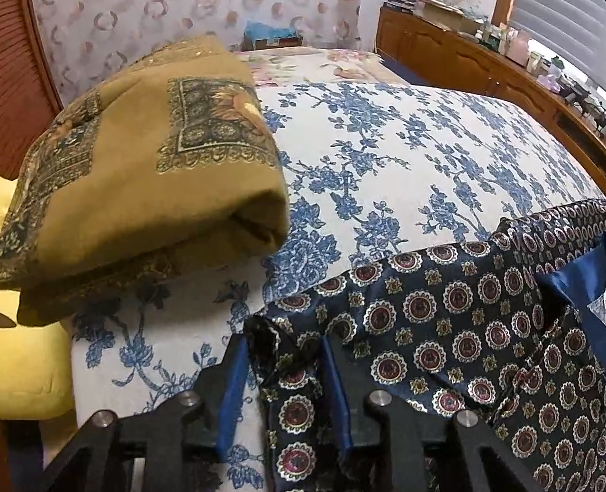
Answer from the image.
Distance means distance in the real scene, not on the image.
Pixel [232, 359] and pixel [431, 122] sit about 0.291 m from each other.
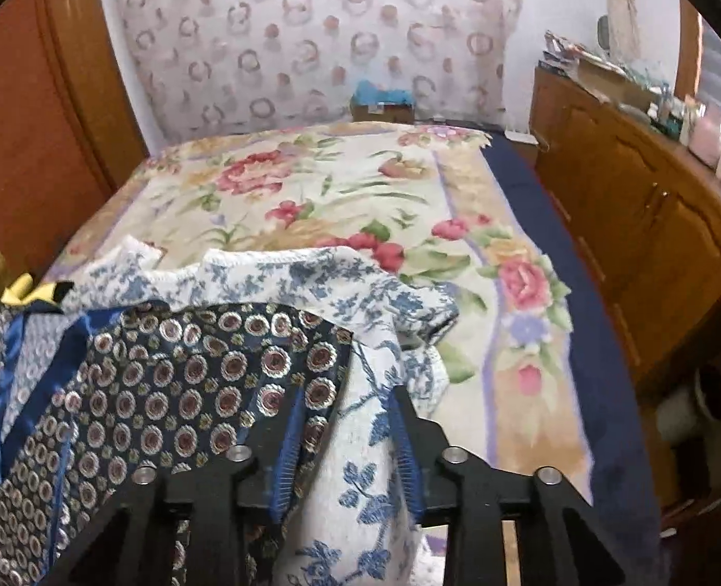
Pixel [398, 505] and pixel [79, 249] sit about 1.018 m from each other.
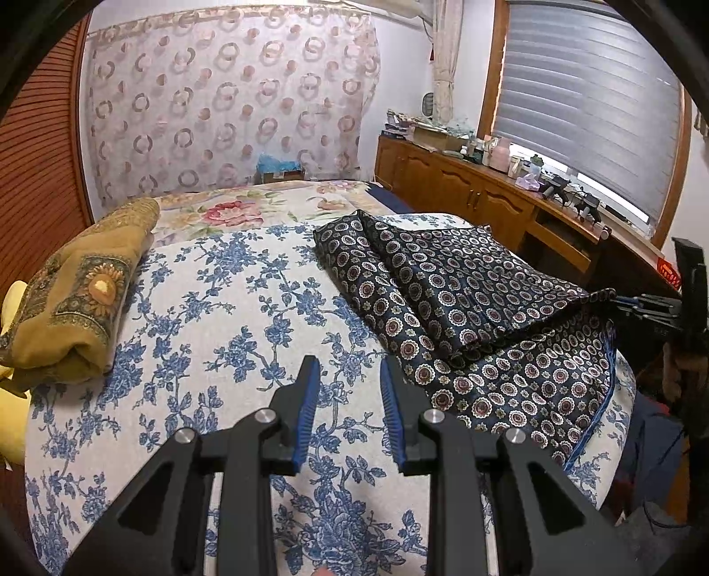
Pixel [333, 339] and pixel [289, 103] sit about 2.059 m from each other.
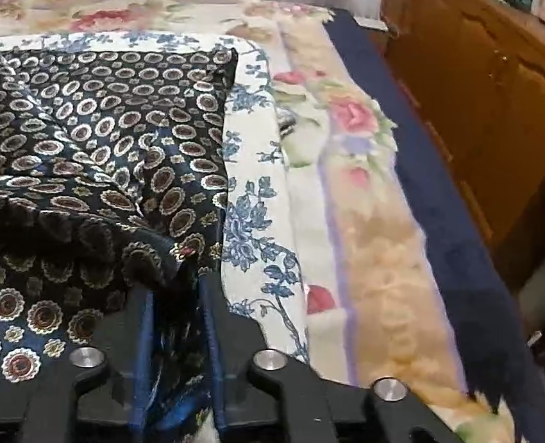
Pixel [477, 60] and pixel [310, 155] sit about 0.982 m from each other.
